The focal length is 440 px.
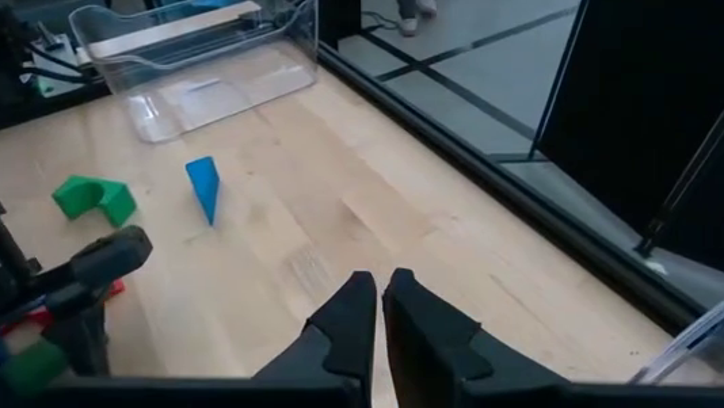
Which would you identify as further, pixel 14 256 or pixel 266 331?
pixel 266 331

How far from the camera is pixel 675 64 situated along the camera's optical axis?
1138 mm

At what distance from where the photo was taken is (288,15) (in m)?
0.58

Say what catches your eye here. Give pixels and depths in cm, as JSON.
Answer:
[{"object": "green arch block", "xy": [92, 199], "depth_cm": 39.6}, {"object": "blue wedge", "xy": [205, 185], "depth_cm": 38.9}]

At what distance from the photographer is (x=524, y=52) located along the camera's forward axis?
90.71 inches

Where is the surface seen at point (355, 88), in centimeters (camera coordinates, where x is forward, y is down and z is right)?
(53.6, -13.9, -0.8)

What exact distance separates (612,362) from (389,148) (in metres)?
0.27

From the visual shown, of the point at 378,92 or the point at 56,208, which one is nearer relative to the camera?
the point at 56,208

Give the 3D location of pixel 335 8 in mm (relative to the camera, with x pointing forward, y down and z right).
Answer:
(2375, -1051, -146)

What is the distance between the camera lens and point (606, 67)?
1321mm

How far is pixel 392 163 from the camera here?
43.6 cm

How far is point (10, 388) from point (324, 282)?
207mm

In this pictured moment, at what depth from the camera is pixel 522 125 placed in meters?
1.87

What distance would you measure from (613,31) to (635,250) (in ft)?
2.15

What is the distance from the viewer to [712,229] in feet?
4.02

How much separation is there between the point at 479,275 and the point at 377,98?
0.25m

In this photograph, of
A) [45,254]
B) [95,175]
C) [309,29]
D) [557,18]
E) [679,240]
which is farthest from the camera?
[557,18]

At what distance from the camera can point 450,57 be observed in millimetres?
2311
